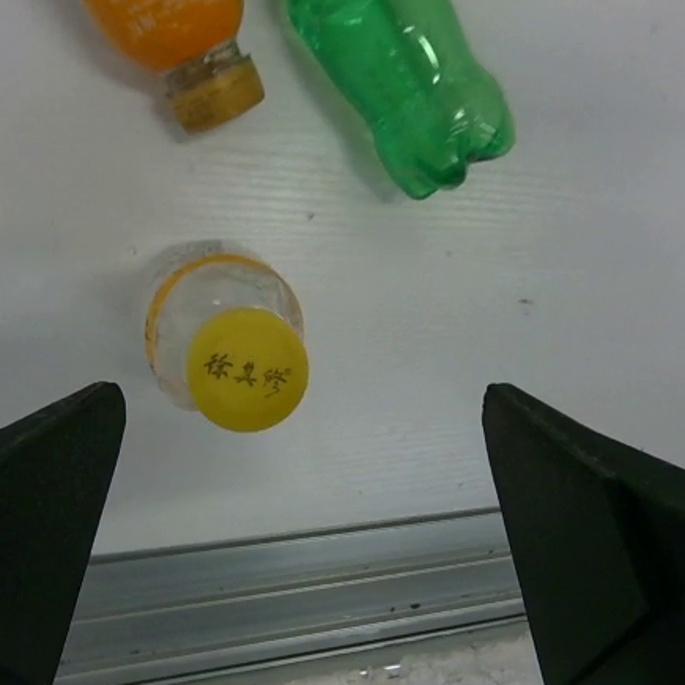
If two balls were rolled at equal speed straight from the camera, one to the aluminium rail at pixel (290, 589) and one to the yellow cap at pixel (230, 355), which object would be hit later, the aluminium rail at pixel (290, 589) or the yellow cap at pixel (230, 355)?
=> the aluminium rail
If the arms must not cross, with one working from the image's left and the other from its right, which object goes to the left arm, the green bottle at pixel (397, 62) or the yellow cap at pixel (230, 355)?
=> the yellow cap
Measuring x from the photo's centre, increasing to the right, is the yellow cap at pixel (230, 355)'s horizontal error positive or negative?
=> negative
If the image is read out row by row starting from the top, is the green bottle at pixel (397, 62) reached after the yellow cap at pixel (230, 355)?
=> no
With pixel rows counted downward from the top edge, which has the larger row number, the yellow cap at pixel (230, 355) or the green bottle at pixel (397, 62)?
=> the yellow cap
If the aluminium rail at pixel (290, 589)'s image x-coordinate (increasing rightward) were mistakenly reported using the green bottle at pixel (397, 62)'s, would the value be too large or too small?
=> too large
